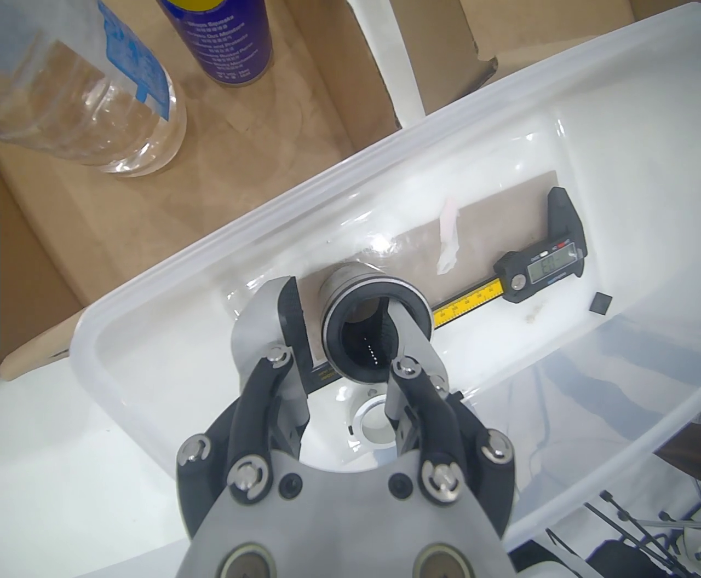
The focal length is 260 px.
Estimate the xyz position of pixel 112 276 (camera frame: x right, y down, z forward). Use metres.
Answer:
(-0.148, -0.016, 0.160)

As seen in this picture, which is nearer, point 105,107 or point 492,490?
point 492,490

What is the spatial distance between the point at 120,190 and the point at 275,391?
16.2 centimetres

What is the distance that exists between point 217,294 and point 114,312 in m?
0.096

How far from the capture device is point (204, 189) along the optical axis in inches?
6.19

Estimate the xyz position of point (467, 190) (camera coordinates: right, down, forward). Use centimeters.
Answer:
(8.4, -7.7, 17.9)

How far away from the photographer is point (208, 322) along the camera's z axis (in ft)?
0.576

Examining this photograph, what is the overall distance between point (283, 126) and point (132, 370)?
19.2cm

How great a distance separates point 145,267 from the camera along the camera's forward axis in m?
0.162

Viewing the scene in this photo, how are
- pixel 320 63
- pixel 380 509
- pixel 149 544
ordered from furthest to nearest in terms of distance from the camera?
pixel 149 544 → pixel 320 63 → pixel 380 509

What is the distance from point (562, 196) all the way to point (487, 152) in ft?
0.208

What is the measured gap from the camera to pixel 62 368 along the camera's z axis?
169 mm

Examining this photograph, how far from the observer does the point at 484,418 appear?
0.201m

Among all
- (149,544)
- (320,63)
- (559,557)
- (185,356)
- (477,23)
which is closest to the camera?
(477,23)

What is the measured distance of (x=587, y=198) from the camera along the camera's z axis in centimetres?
19.2

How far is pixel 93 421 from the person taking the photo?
18.0 centimetres

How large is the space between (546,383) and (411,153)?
21.3cm

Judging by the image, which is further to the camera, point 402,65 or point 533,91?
point 402,65

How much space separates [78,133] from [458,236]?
20.4 centimetres

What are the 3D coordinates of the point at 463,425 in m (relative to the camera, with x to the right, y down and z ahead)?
(0.036, 0.038, 0.078)

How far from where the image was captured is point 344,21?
0.098 m

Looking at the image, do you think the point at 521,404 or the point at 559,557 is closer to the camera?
the point at 521,404

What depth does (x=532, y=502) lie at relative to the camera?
13.4cm
